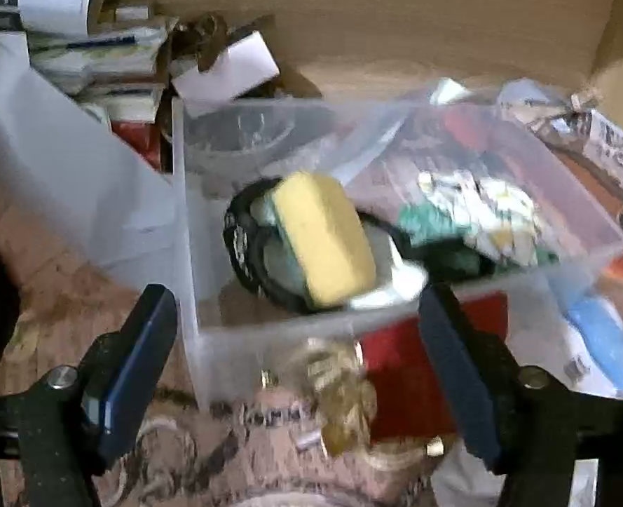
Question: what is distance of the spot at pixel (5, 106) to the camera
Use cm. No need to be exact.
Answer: around 18 cm

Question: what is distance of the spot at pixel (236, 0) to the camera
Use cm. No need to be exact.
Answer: around 30 cm

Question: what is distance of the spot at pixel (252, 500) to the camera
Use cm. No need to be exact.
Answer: around 18 cm

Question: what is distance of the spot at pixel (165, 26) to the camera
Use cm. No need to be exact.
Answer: around 25 cm

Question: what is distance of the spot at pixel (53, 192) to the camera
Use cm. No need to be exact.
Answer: around 21 cm

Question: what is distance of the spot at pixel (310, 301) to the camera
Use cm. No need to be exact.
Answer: around 22 cm

